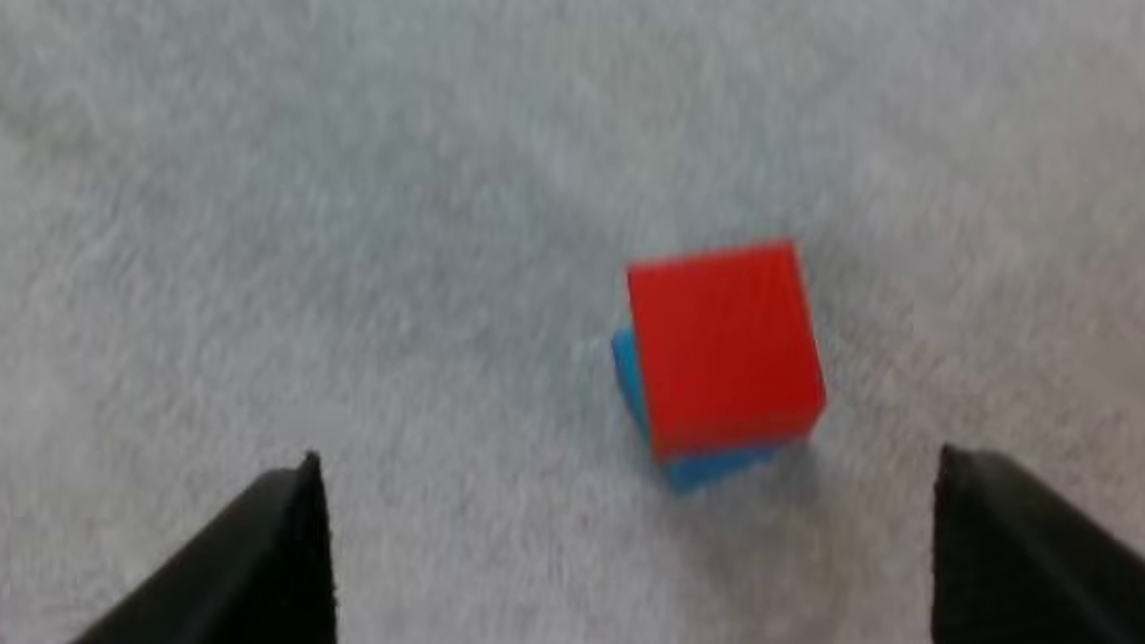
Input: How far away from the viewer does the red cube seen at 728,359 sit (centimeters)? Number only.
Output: 28.1
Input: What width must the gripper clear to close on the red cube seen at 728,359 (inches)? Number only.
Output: 1.5
